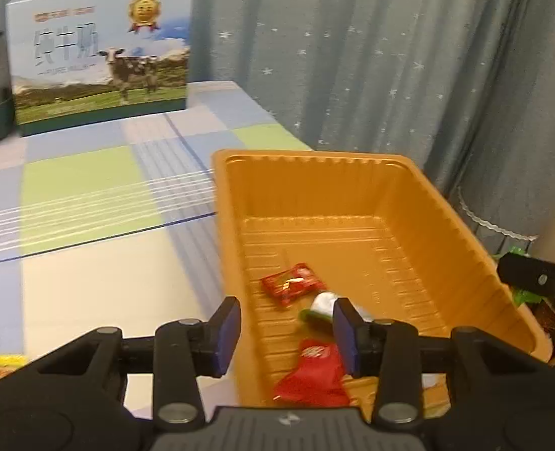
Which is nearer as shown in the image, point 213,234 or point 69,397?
point 69,397

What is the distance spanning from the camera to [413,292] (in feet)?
1.077

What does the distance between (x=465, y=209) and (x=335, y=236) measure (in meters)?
1.024

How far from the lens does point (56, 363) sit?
0.075 m

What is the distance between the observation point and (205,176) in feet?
1.403

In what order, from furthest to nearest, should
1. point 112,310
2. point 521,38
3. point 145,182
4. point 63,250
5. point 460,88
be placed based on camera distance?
point 460,88 > point 521,38 > point 145,182 > point 63,250 > point 112,310

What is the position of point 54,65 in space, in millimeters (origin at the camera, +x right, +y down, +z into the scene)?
(-312, -219, 421)

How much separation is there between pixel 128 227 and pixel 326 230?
0.198 meters

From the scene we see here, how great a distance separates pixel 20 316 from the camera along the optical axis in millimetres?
245

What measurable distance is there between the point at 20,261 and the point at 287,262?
25.0 cm

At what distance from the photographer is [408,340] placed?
9.0 centimetres

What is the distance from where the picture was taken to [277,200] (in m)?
0.377

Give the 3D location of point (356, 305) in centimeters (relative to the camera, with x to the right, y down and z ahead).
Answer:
(6.7, 6.8, 31.1)

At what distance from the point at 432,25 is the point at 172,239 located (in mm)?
964

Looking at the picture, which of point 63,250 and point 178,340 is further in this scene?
point 63,250

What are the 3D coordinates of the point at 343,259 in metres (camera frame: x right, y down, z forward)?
(0.063, 0.032, 0.353)

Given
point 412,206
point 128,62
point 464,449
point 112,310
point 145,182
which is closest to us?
point 464,449

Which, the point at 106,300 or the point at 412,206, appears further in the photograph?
the point at 412,206

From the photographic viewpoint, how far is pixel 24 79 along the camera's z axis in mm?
407

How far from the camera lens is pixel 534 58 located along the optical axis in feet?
2.734

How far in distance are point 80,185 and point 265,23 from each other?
57.0 centimetres

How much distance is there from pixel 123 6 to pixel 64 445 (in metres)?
0.535

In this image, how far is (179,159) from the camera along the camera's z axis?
45.1 centimetres
